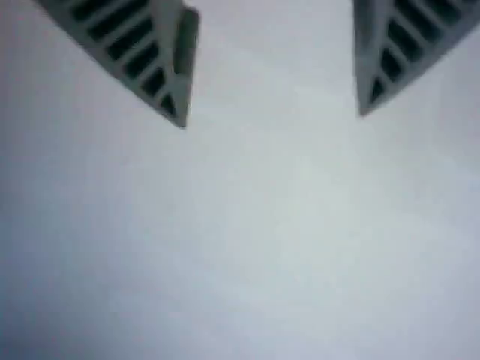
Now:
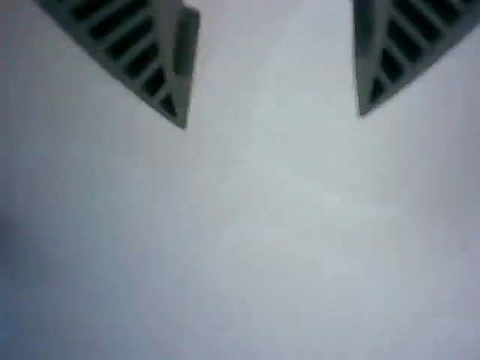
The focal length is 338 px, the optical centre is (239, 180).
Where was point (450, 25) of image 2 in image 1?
on the gripper
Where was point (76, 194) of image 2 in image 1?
[75, 242]
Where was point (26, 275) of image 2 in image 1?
[3, 336]
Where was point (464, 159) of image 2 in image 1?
out of view
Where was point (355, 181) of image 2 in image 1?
[384, 246]
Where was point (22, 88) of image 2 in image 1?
[31, 124]
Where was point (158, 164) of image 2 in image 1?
[170, 214]
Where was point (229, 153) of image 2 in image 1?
[247, 206]
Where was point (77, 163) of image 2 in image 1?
[80, 208]
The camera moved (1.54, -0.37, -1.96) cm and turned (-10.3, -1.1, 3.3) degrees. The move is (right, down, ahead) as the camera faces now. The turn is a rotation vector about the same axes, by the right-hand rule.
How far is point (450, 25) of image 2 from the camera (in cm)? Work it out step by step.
Match in image 1: it moves with the camera, so can't triangulate
Depth ≈ 6.4 cm
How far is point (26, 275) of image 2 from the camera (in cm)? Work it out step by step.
Match in image 1: (3, 336)
Lens distortion: small
Corrected for the turn = (3, 336) rotated by (10.3, 1.1, -3.3) degrees = (34, 278)
Shift in x = 34 - 26 = 8 px, too small to triangulate
Depth ≈ 18.6 cm
